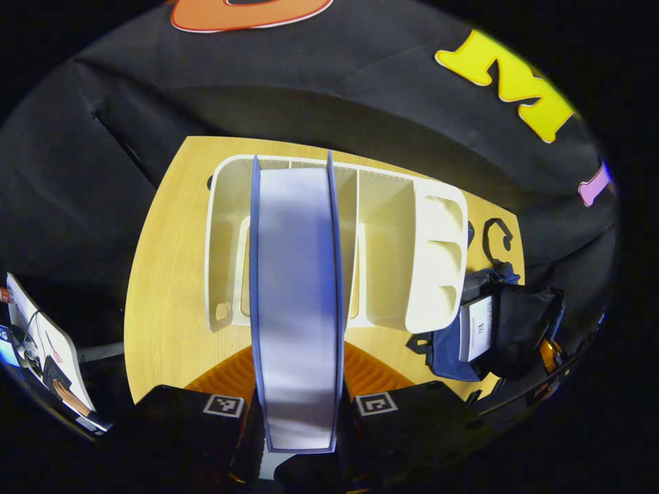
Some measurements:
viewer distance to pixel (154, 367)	217 millimeters
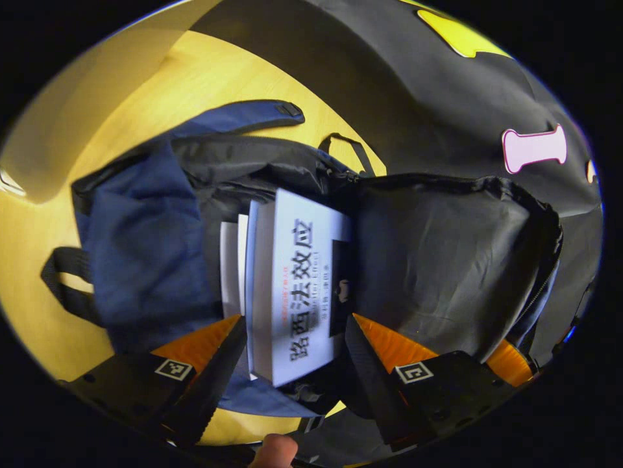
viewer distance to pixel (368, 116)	355 millimeters
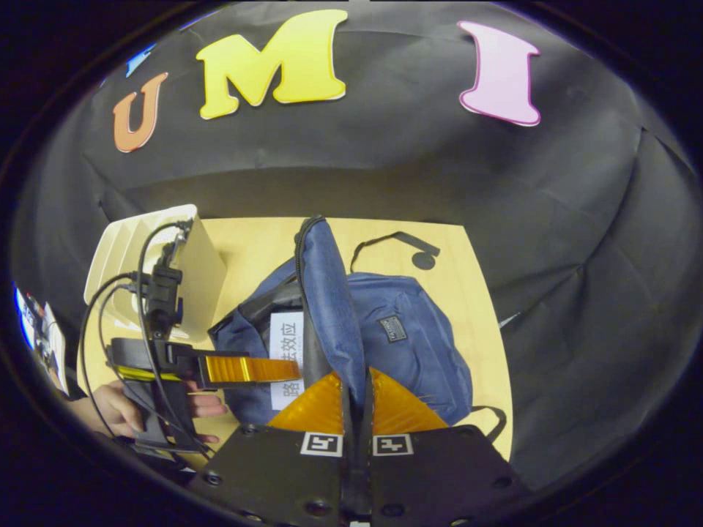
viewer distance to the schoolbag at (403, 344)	342 millimeters
